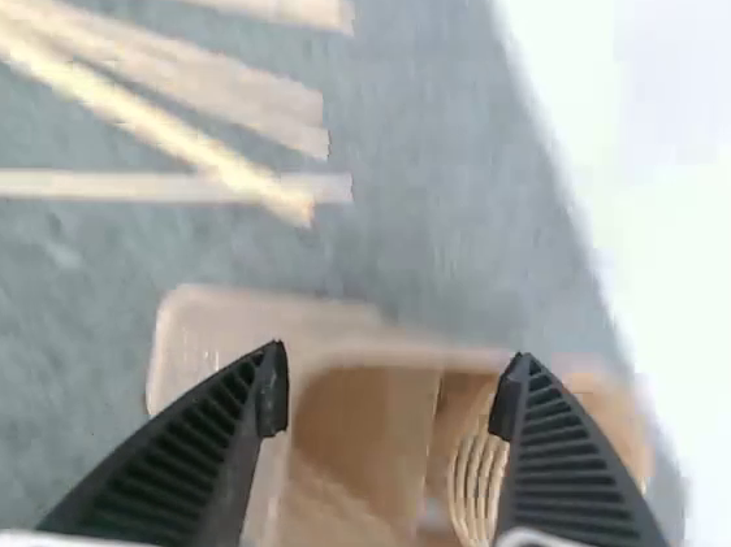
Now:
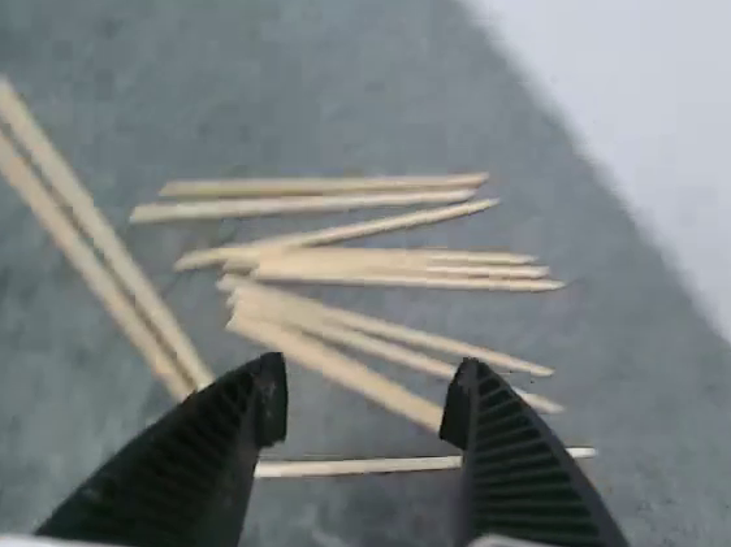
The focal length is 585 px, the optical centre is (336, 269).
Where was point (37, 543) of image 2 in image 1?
on the gripper
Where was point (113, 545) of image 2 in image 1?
on the gripper
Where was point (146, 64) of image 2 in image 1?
out of view
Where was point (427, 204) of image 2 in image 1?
out of view
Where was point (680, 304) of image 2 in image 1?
[493, 61]
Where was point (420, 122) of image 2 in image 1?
out of view
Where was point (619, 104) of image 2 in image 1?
out of view
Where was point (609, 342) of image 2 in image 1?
[403, 90]
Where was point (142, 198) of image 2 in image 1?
out of view
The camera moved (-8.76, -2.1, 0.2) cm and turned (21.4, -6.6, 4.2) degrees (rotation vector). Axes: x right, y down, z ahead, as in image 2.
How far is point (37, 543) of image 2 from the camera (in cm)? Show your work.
Match in image 1: it moves with the camera, so can't triangulate
Estimated depth ~ 7.3 cm
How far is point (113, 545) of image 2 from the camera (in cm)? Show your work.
Match in image 1: it moves with the camera, so can't triangulate
Estimated depth ~ 7.7 cm
